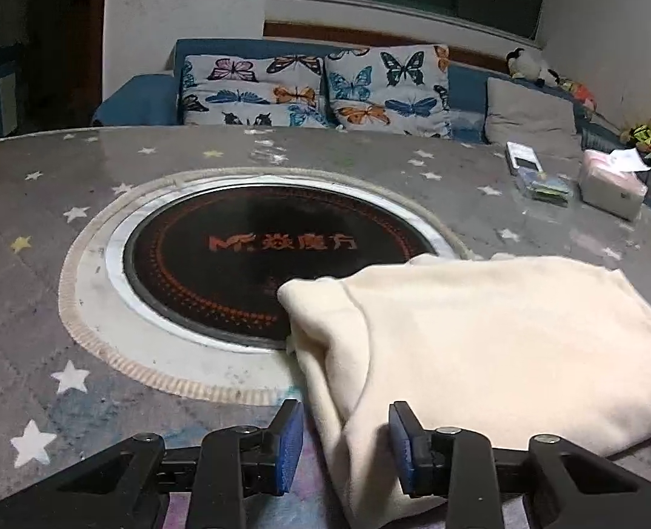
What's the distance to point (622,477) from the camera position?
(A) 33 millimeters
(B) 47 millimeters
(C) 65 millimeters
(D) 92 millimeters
(C) 65 millimeters
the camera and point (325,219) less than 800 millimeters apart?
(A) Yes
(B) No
(A) Yes
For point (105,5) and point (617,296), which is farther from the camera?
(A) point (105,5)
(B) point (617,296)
(A) point (105,5)
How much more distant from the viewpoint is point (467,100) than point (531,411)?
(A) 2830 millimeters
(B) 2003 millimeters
(B) 2003 millimeters
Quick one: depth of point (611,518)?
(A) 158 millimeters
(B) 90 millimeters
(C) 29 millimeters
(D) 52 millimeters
(D) 52 millimeters
